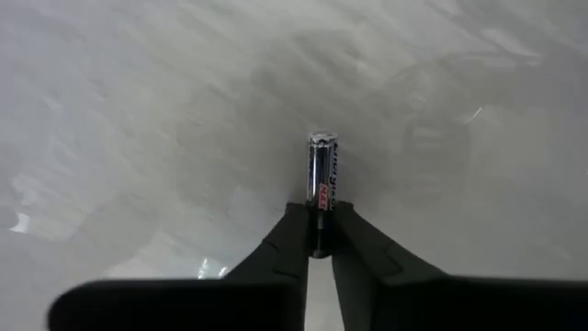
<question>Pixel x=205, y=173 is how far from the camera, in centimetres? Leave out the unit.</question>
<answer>12</answer>
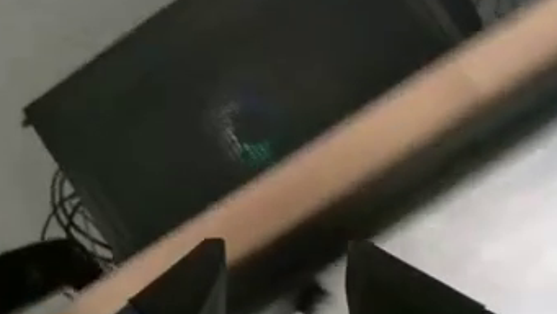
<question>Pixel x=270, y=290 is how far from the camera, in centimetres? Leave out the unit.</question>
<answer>19</answer>
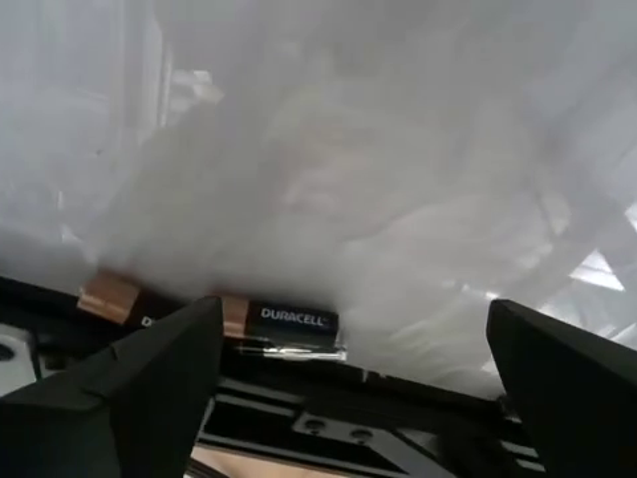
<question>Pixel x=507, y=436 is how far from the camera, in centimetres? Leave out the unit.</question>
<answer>19</answer>
